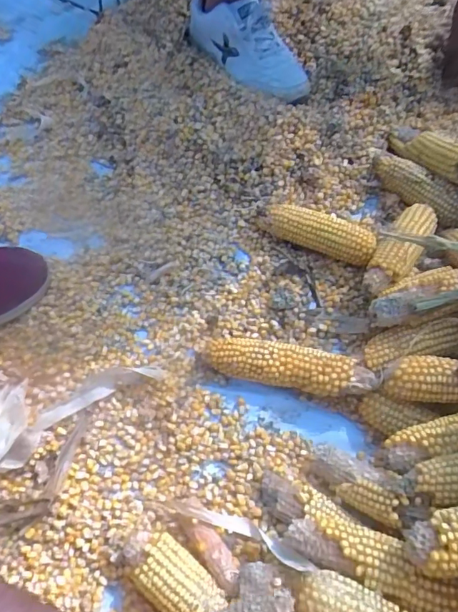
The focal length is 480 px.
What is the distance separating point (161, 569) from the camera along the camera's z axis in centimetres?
42.4

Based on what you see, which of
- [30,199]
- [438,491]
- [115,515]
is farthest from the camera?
[30,199]

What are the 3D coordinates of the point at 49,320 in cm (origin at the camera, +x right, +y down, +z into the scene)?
(-21.9, 1.8, 57.7)

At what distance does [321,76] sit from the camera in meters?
0.761

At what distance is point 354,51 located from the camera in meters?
0.761

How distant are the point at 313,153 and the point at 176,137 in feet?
0.644

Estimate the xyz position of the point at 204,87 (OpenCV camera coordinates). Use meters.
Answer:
(-0.037, -0.327, 0.725)

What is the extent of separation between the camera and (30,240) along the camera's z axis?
0.627 metres

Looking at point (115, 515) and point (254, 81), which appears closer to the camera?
point (115, 515)

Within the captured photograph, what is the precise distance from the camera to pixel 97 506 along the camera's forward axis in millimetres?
490

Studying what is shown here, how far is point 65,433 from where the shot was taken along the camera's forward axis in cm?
52.0

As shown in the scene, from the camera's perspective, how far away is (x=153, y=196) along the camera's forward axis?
2.129 ft

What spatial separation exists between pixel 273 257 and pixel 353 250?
102mm

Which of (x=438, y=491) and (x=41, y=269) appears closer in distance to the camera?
(x=438, y=491)

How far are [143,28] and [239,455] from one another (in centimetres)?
68.6

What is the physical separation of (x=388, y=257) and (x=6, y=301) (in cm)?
44.6

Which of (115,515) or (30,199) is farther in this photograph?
(30,199)

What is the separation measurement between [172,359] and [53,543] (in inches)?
8.98

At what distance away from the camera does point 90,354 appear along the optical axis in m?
0.568

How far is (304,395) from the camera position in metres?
0.545

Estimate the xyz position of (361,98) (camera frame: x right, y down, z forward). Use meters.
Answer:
(0.202, -0.316, 0.739)

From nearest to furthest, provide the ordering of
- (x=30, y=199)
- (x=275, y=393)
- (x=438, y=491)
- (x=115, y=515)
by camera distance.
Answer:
(x=438, y=491), (x=115, y=515), (x=275, y=393), (x=30, y=199)

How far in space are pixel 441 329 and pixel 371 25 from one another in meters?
0.541
